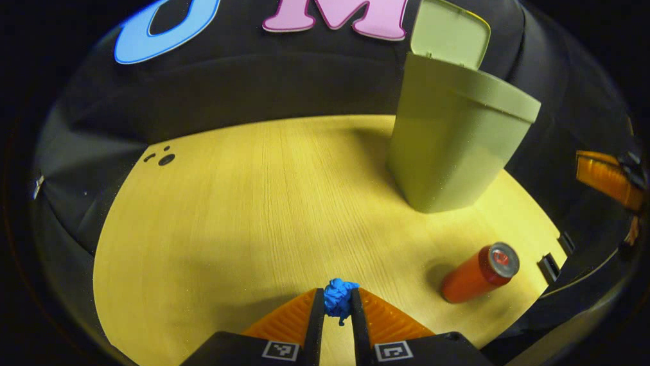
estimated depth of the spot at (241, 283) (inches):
8.5
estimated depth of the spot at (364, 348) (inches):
2.1
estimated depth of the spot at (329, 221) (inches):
12.0
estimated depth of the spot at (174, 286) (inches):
7.6
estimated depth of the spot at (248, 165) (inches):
16.0
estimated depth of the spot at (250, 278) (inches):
8.8
